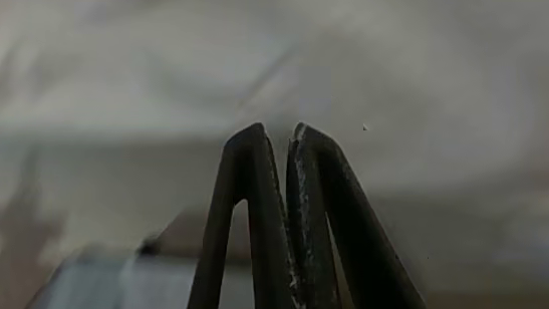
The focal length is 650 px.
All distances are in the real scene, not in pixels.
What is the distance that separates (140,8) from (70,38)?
0.068 metres

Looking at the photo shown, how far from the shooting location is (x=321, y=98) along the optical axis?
359 mm

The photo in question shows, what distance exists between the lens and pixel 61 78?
0.466 metres

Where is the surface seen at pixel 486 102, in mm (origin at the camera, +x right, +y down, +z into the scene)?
(104, -26, 328)

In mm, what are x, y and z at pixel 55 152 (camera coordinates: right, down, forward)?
(-349, -3, 1014)

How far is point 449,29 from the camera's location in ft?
1.007

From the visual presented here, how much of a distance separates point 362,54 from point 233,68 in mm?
130

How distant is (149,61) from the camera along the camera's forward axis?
1.441ft

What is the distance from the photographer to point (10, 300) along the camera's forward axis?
40.20 inches

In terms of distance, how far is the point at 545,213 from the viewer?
371 millimetres

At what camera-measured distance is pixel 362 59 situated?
334 mm

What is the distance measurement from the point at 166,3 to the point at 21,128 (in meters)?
0.143

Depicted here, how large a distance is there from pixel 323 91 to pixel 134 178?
66.1 centimetres

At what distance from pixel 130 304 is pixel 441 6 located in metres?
0.445

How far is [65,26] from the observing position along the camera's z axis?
0.438m

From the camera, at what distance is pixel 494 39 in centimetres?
30.2

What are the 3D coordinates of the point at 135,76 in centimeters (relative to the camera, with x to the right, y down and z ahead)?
(-9.9, -5.5, 45.6)
